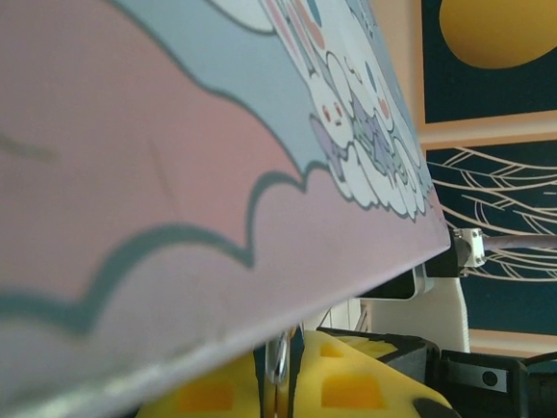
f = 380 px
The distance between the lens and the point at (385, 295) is 199 mm.
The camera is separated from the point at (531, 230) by 591 mm.
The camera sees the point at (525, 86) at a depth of 560 mm.
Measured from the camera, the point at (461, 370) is 168 mm away.
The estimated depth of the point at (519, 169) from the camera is 582 mm.
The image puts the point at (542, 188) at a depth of 575 mm.
